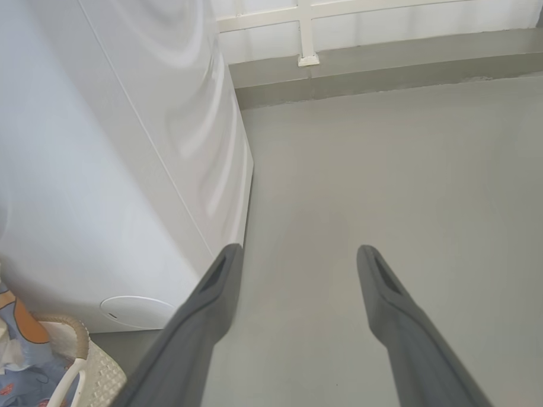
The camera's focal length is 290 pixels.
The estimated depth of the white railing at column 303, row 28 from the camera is 78.9 centimetres.
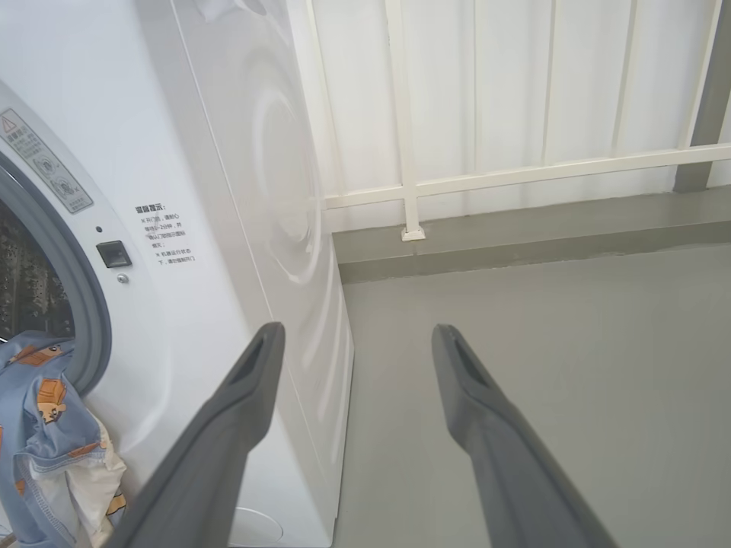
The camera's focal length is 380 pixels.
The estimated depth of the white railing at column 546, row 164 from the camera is 96.2 centimetres.
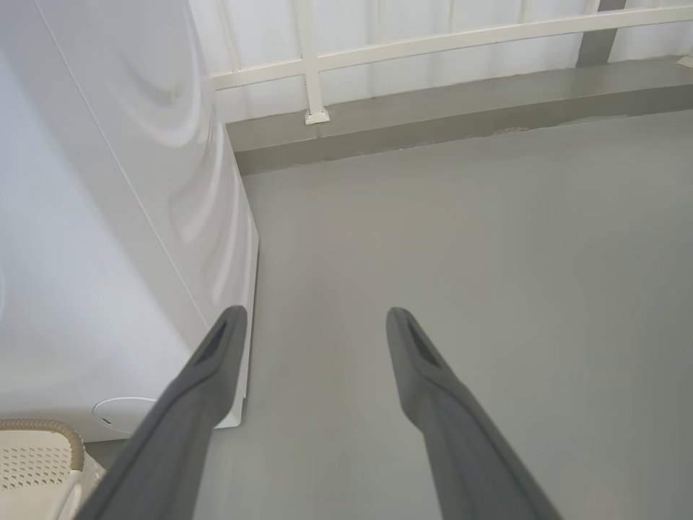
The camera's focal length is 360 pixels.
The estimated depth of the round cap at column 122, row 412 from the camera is 37.5 centimetres.
